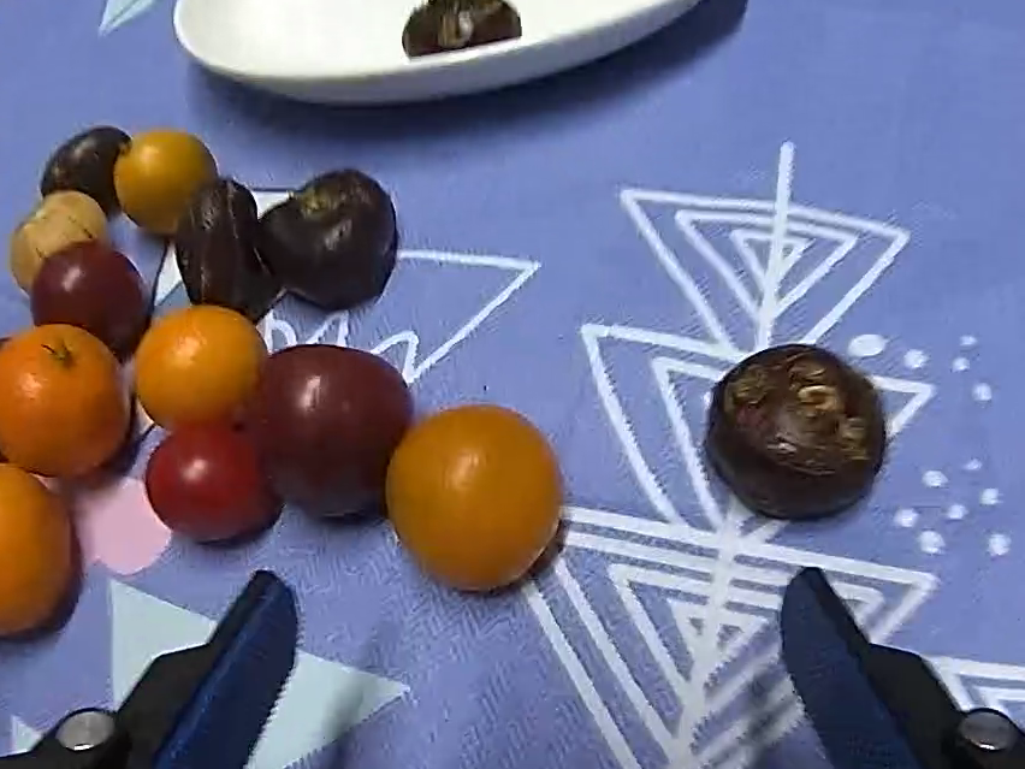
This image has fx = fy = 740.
> To drag a cursor across this photo from the small orange fruit @ <473, 490> to the dark chestnut-like fruit @ <793, 436>, which way would you move the mouse, left or right?
Right
> Is it accurate to tell a viewer of this photo that the dark chestnut-like fruit @ <793, 436> sits on the right side of the small orange fruit @ <473, 490>?
Yes
> After a quarter turn to the left, which edge would the white plate @ <298, 6> be closer to, the top or bottom?
Bottom
> If you stood in front of the camera facing into its lens, which hand would be on the side of the white plate @ <298, 6>: left or right?
Right
